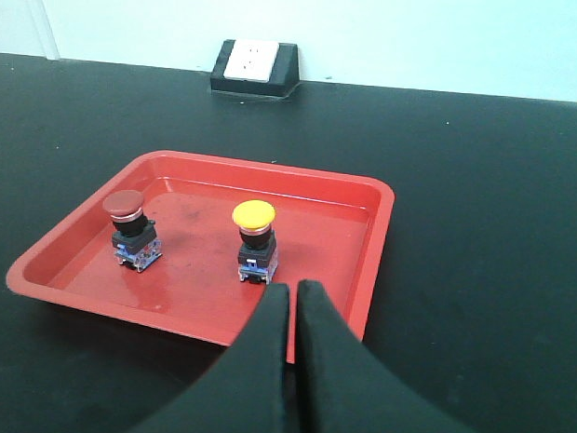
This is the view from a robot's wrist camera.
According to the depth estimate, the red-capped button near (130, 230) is 0.443 m from the camera.
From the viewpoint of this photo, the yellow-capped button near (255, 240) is 0.418 m away.
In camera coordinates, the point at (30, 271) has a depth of 0.442 m.
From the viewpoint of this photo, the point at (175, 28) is 0.905 m away.
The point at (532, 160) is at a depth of 0.615 m.
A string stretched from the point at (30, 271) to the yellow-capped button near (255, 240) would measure 0.217 m.
